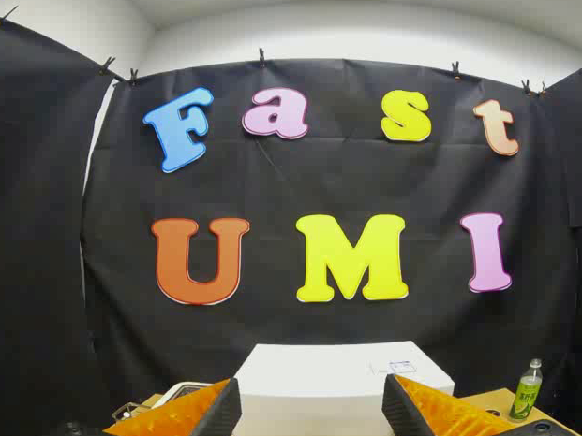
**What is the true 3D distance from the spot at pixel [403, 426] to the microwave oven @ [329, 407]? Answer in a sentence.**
Measured point to point, the spot at pixel [403, 426] and the microwave oven @ [329, 407] are 0.386 m apart.

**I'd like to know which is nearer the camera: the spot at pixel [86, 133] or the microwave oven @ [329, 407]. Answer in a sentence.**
Checking the spot at pixel [86, 133] against the microwave oven @ [329, 407], the one with less depth is the microwave oven @ [329, 407].

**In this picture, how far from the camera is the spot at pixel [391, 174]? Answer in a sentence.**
The scene depth at the spot at pixel [391, 174] is 0.904 m.

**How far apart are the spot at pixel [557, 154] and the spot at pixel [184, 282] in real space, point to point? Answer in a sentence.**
Taking depth into account, the spot at pixel [557, 154] and the spot at pixel [184, 282] are 1.437 m apart.

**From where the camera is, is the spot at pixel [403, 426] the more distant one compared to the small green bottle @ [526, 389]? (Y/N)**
N

